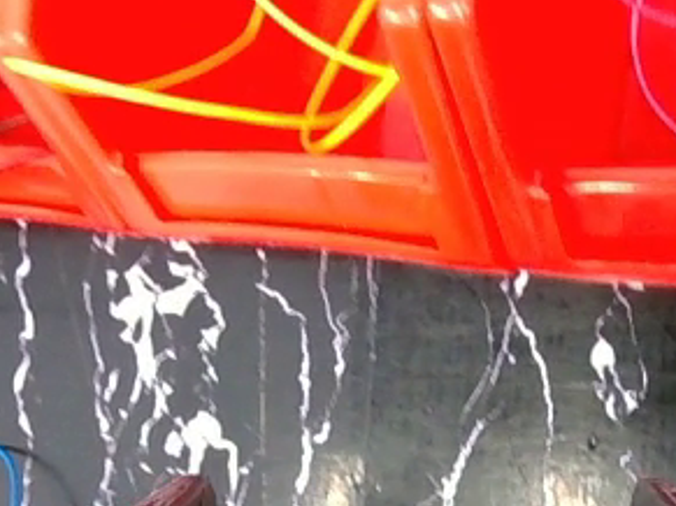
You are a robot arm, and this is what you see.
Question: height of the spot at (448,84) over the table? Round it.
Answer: 7 centimetres

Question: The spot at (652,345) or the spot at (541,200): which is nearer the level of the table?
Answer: the spot at (652,345)

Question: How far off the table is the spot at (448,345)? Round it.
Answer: 0 centimetres

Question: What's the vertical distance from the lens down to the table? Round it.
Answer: 21 centimetres

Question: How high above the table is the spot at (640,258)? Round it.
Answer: 4 centimetres

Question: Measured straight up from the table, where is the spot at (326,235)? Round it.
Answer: 3 centimetres

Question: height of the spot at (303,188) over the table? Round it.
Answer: 4 centimetres

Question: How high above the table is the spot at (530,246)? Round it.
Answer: 4 centimetres

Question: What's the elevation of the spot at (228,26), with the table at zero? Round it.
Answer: 2 centimetres

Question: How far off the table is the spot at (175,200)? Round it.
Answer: 4 centimetres

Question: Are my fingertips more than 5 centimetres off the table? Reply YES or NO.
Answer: YES

